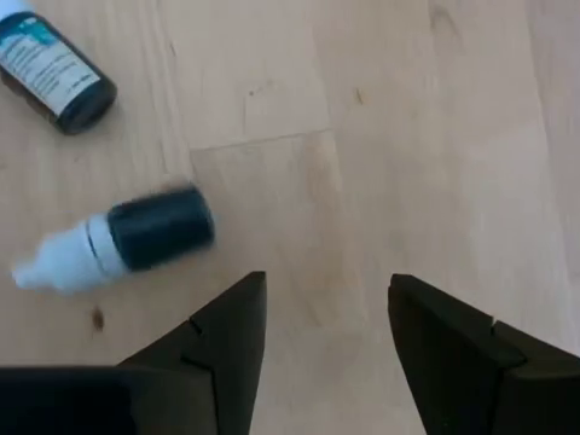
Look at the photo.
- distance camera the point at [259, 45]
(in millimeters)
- Roughly 121mm.
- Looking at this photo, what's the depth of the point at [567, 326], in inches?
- 6.3in or so.
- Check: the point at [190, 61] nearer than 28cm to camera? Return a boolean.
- True
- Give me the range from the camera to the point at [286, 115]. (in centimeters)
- I'd estimate 12.3cm.
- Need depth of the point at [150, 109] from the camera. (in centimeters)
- Approximately 11.1cm.
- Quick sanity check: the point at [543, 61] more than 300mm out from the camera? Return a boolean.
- False
